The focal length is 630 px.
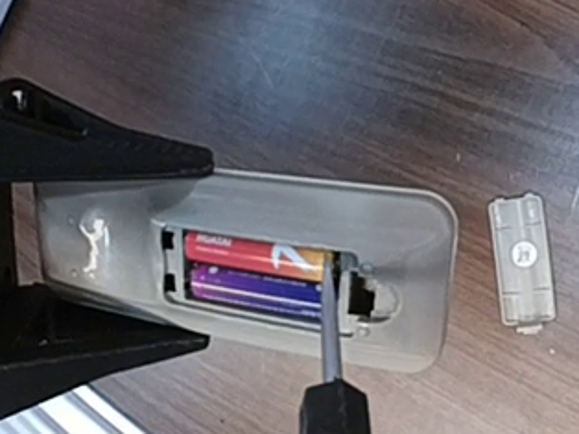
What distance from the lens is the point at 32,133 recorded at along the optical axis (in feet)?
0.49

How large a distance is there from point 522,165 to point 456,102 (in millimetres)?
42

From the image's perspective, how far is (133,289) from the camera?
0.18m

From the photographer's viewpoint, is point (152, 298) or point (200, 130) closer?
point (152, 298)

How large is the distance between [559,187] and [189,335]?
0.17m

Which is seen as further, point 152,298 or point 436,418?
point 436,418

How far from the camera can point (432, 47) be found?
0.28m

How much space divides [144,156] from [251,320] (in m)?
0.05

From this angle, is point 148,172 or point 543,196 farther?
point 543,196

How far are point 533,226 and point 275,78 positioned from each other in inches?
5.82

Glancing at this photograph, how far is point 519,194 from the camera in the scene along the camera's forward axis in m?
0.27

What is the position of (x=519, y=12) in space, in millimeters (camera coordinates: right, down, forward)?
(106, -94, 266)

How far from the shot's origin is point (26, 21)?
0.39m

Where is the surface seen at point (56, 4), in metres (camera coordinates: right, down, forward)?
(-0.158, -0.139, 0.383)

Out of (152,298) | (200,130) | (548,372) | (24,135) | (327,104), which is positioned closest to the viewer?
(24,135)

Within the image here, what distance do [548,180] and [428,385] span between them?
110 mm

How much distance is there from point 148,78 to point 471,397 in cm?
24.4

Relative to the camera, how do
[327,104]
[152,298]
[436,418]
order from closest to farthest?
1. [152,298]
2. [436,418]
3. [327,104]

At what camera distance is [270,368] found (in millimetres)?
316

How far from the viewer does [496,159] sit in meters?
0.27

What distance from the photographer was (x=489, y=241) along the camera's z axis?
0.27 metres

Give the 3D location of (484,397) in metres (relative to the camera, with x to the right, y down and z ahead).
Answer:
(0.089, 0.085, 0.273)

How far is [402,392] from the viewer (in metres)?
0.29
